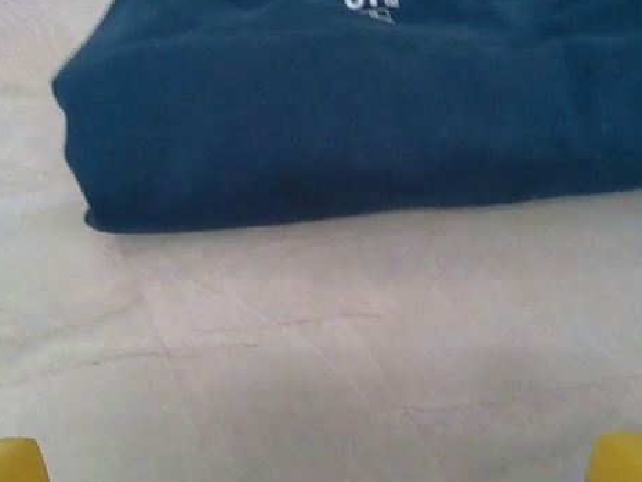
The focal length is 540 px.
### Could you estimate how far the t-shirt near (396, 93) is from the camera? (Unit: centimetres) No need to be exact.
18 cm

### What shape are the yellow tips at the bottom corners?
The visible parts are blocky with rounded corners.

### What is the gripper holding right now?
Nothing

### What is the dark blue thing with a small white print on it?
A folded piece of fabric, likely a shirt

### Estimate how far from the lens the spot at pixel (307, 341) is. (Unit: centimetres) No need to be exact.
17 cm

